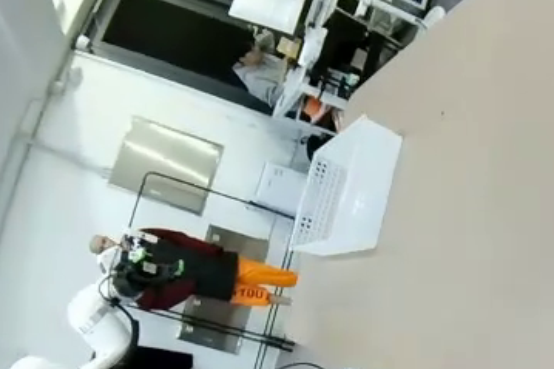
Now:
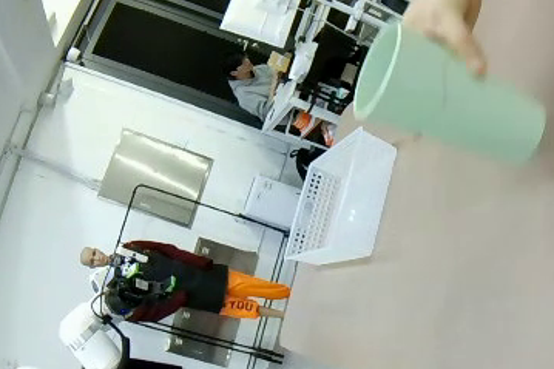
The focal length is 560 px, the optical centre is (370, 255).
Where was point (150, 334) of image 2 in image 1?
[160, 321]
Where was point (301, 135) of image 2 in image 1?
[311, 121]
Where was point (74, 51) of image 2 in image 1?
[84, 39]
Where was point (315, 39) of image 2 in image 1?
[325, 25]
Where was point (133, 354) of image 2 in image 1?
[142, 340]
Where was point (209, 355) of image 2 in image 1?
[219, 343]
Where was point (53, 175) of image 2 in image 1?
[63, 163]
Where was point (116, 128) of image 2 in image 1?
[126, 116]
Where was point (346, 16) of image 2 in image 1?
[356, 1]
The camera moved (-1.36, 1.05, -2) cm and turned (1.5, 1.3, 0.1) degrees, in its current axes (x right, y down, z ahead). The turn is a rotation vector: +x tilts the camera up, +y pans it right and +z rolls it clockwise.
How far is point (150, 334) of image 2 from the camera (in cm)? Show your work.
In image 1: (160, 321)
Lens distortion: too large to triangulate
Depth by eye ≈ 404.9 cm
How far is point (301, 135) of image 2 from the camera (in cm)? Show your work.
In image 1: (311, 121)
Lens distortion: small
Without the rotation = (311, 121) rotated by (-1.5, -1.3, -0.1) degrees = (298, 136)
Shift in x = 298 − 301 = -3 px, too small to triangulate
Depth by eye ≈ 370.6 cm
